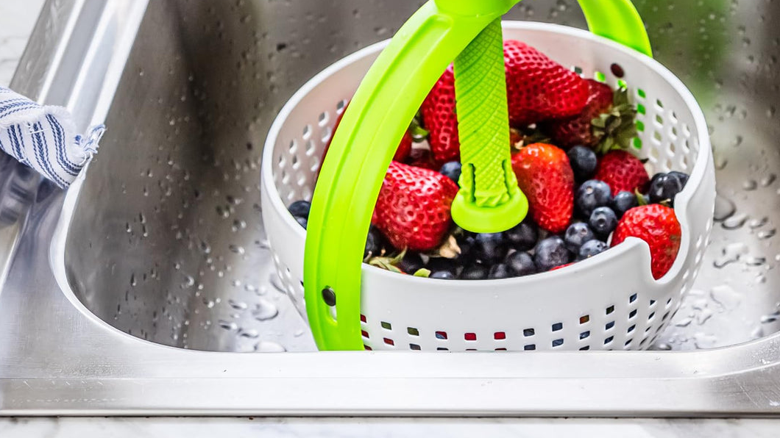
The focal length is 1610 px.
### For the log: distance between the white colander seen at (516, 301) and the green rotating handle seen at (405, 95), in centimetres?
Approx. 10.2 centimetres.

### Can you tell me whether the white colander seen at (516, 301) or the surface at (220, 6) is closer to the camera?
The white colander seen at (516, 301).

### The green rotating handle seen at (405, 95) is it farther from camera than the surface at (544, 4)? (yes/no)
No.

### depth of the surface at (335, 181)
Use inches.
Approx. 27.7 inches.

